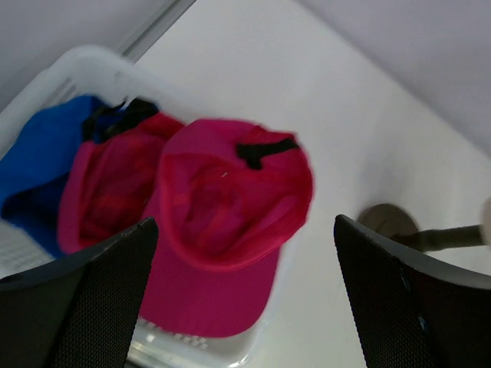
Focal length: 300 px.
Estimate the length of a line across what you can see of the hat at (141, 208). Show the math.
True size ≈ 24.1 cm
Edges: (66, 188), (281, 246)
Size in the image = √((281 − 66)² + (246 − 188)²) = 223 px
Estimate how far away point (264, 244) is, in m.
0.369
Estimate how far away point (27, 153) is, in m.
0.284
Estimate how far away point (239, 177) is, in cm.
37.8
